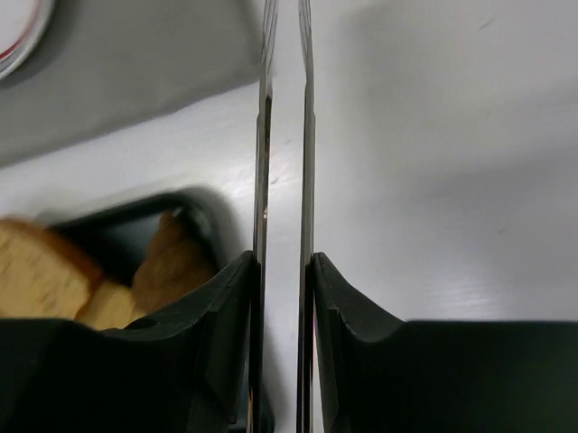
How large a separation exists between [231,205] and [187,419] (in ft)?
0.75

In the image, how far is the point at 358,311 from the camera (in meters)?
0.08

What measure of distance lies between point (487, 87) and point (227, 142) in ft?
0.63

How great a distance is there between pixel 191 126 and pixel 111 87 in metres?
0.07

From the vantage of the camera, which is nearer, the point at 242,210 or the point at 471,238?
the point at 471,238

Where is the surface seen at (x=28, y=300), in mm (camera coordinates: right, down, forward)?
(-220, 71, 287)

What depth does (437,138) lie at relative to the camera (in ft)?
0.82

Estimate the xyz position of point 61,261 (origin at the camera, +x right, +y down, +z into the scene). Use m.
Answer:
(-0.191, 0.038, 0.284)

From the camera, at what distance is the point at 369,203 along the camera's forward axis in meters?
0.27

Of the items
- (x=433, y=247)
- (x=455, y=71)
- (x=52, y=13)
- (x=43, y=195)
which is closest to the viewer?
(x=455, y=71)

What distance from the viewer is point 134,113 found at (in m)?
0.28

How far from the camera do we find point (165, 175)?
0.30 metres

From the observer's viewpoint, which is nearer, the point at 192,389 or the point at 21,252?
the point at 192,389

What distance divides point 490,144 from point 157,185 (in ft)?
0.85

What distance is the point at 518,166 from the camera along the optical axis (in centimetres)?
24.1

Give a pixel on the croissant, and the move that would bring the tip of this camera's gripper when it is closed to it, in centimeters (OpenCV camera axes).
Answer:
(176, 262), offset (-8.7, 1.8, 12.4)

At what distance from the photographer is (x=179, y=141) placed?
0.29 m

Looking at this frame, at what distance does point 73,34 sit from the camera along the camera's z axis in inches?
11.14
